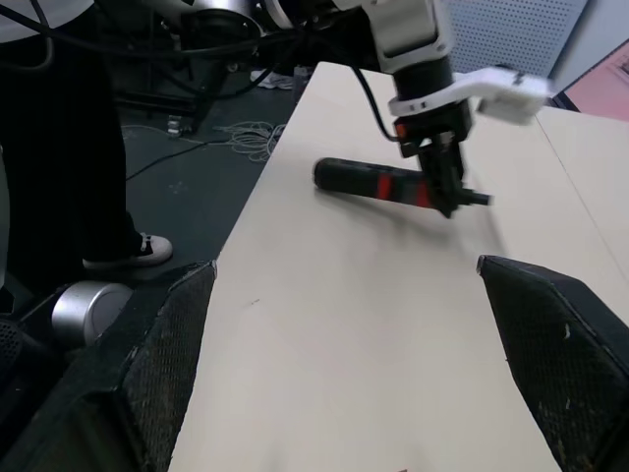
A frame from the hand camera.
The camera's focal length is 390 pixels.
As seen in the photo, which lies farther from the camera: the surface at [388, 232] or the surface at [428, 76]?
Answer:
The surface at [388, 232] is farther.
what depth is the surface at [417, 151] at
Answer:
It's roughly 13.7 inches from the lens.
In this picture, how far from the camera is the surface at [164, 294]?
Answer:
Around 2.9 inches.
For this image, is the surface at [488, 271] less than 2 inches away from the camera?
Answer:
no
